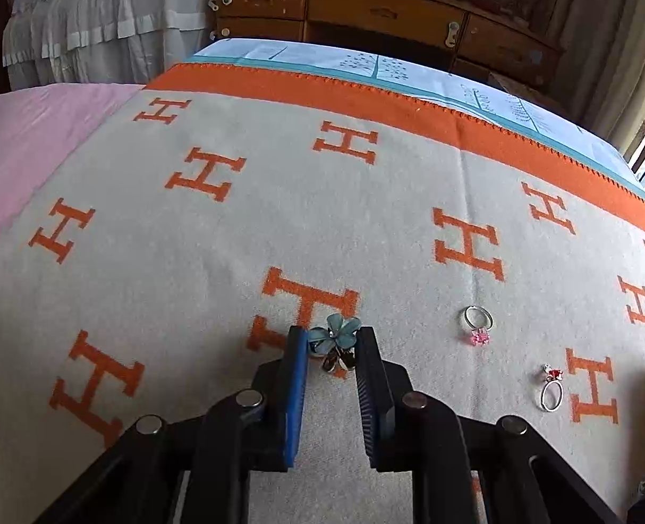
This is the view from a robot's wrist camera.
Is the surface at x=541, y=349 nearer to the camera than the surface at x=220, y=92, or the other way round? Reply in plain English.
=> The nearer one is the surface at x=541, y=349.
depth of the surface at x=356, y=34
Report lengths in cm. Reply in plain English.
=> Estimated at 88.5cm.
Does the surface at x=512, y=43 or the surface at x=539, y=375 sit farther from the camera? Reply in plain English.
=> I'd go with the surface at x=512, y=43.
